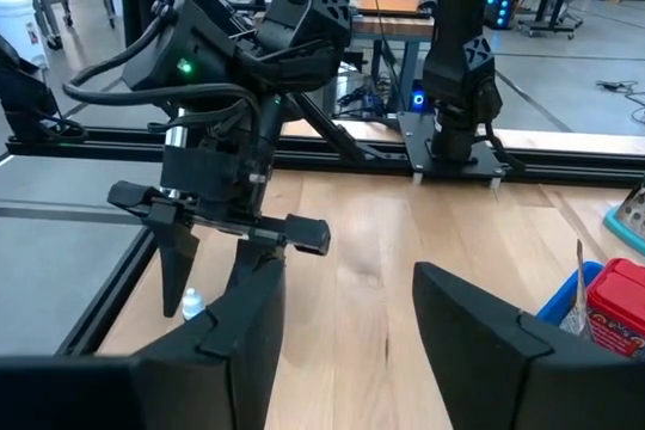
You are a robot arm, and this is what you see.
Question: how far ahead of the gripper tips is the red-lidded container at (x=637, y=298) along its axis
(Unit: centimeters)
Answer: 12.4

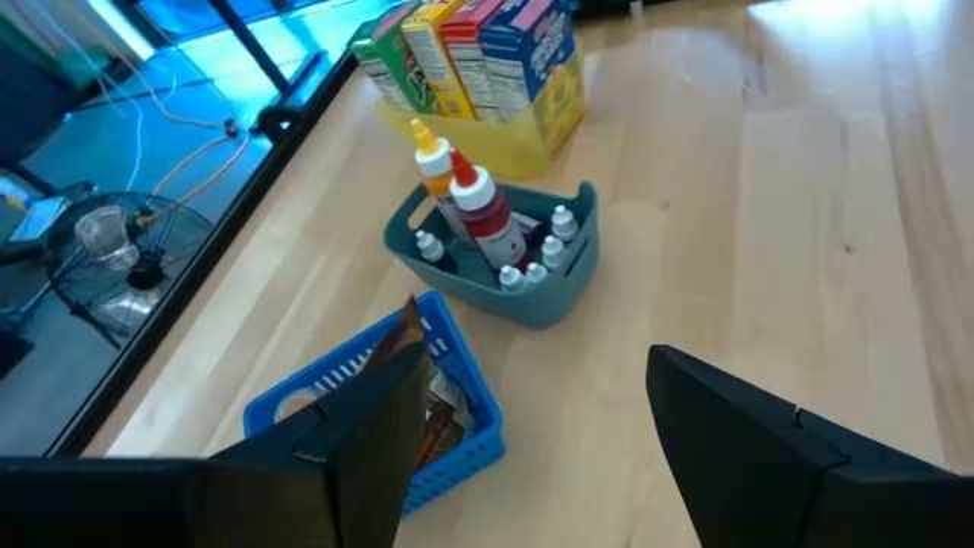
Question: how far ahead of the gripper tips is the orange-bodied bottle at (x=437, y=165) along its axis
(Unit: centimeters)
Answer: 26.6

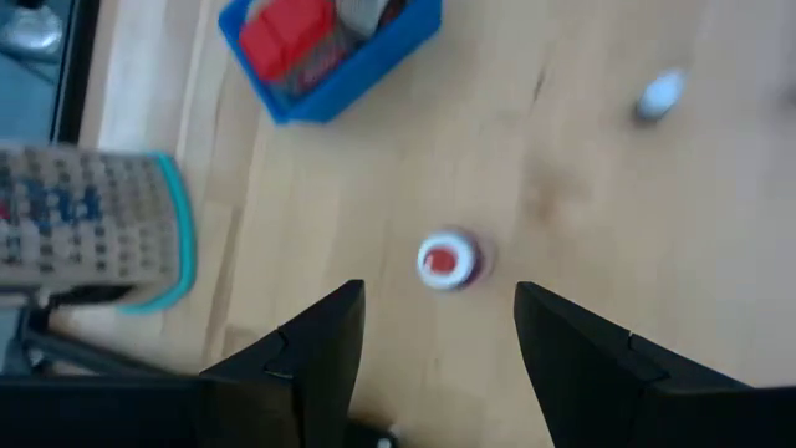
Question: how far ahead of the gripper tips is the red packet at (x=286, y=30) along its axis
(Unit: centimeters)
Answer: 19.0

